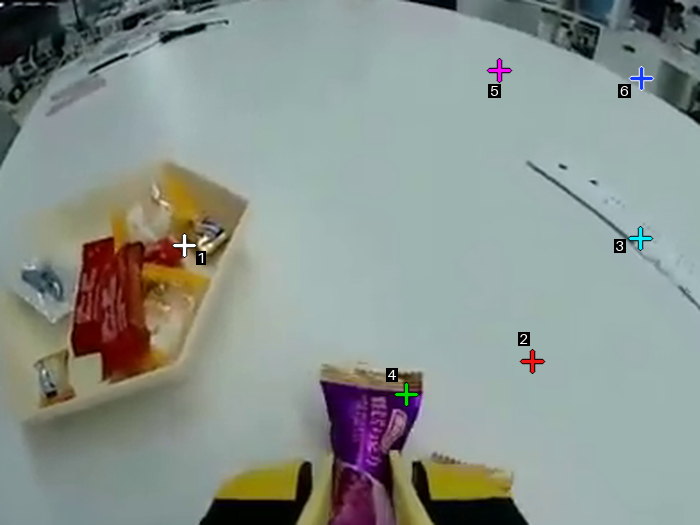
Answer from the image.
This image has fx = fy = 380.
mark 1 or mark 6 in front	mark 1
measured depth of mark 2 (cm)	18.6
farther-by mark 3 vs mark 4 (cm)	10.8
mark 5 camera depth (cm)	51.2
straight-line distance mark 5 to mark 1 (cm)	53.0
